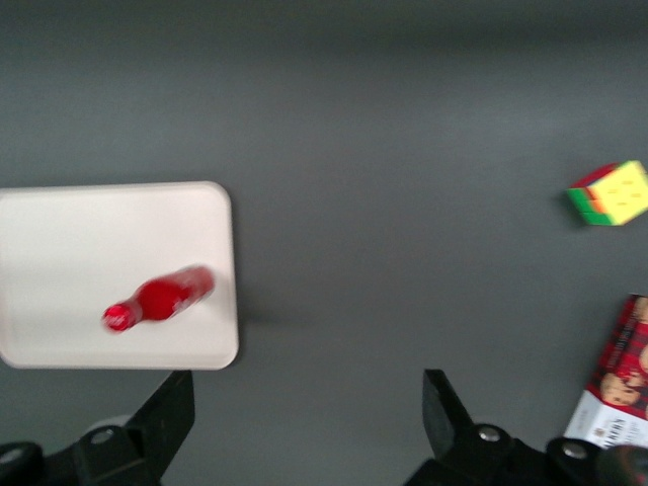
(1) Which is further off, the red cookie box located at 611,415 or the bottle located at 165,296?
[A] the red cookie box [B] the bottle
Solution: [A]
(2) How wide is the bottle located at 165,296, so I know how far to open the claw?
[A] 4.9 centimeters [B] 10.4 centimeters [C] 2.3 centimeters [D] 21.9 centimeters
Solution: [A]
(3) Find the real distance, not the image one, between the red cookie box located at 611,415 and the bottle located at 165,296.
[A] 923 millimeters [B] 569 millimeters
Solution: [B]
